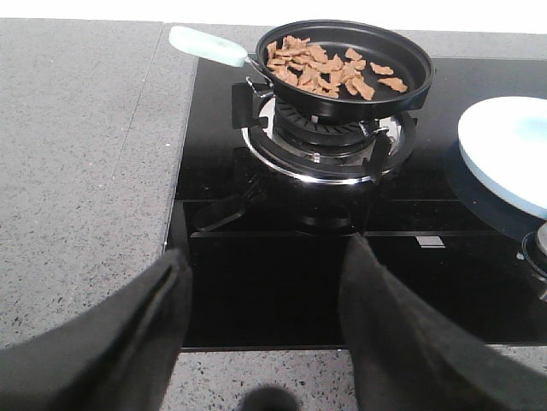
From which side should air be blown at the pale green handle at (189, 40) to move it toward the photo's middle, right or left?
A: right
B: left
B

If the plate at (502, 130) gets towed away from the middle of the image, which side goes last, right or left?
A: right
B: left
B

Gust hitting the plate at (502, 130) on its outward-facing side: would it move left or right in the photo?
A: right
B: left
B

Should the operator aim the camera further left or right to frame the black frying pan at (380, 46) in the middle?
A: left
B: right
B

